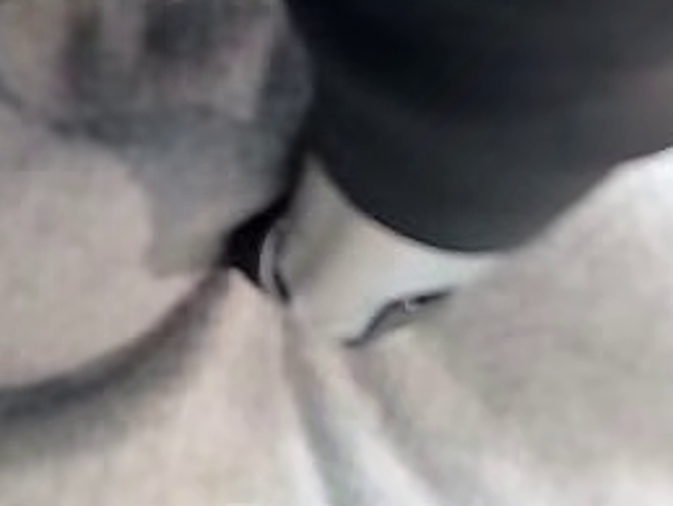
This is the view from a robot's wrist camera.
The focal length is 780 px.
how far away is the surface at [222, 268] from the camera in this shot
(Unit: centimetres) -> ~10.9cm
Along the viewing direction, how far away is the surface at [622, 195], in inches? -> ~4.6in
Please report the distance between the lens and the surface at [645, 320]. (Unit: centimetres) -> ~12.1cm
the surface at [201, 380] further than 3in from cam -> Yes
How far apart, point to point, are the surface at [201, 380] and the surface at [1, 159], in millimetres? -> ~39mm
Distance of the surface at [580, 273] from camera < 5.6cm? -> No
